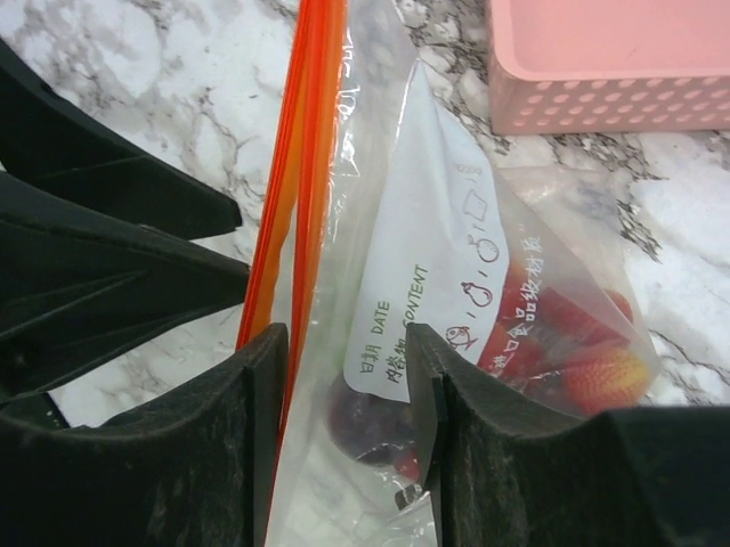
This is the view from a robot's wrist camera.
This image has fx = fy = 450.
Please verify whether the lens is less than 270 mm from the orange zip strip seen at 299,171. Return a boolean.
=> true
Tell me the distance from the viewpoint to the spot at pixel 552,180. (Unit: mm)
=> 307
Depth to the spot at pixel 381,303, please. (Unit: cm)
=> 16.4
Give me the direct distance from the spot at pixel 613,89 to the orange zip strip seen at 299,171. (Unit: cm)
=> 20.7
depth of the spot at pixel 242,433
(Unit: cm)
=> 9.1
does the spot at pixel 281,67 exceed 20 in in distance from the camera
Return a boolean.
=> false
